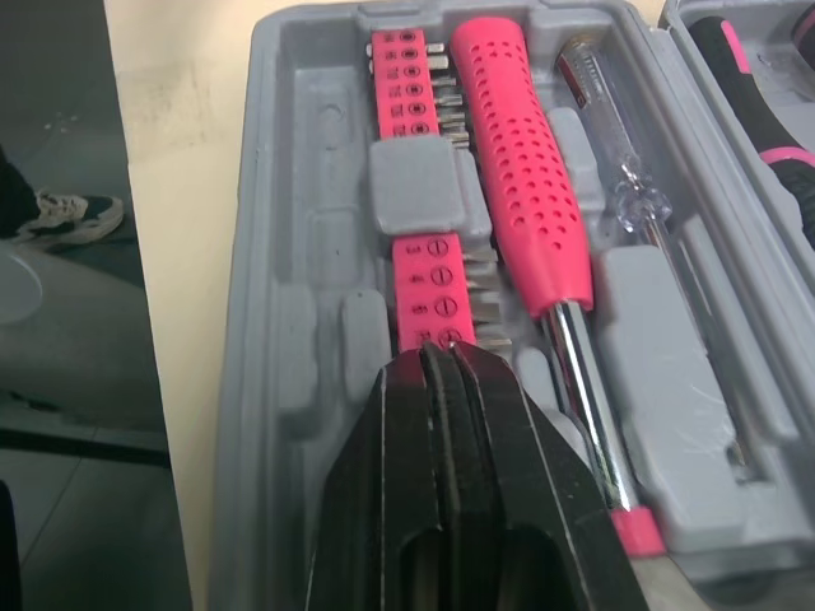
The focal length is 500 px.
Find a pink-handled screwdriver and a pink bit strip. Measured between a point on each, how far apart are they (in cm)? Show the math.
Pink-handled screwdriver: at (522, 166), depth ≈ 12.4 cm
Pink bit strip: at (414, 88), depth ≈ 14.2 cm
Offset across the image ≈ 3.8 cm
Depth offset = 14.2 - 12.4 = 1.8 cm
Total distance = √(offset across the image² + depth offset²) = √(3.8² + 1.8²) = 4.2 cm
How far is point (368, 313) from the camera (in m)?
0.112
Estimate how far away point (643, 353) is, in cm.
10.7
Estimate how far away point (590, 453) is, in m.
0.098
